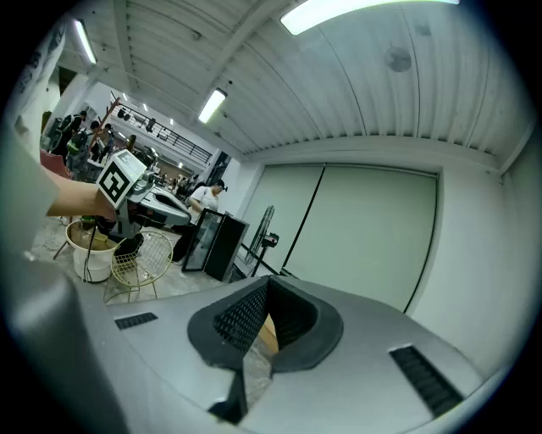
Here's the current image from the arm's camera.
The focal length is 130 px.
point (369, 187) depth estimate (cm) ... 147
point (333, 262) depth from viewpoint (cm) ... 152
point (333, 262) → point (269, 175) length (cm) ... 233
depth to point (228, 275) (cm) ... 200
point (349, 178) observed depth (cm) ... 171
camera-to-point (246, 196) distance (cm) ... 313
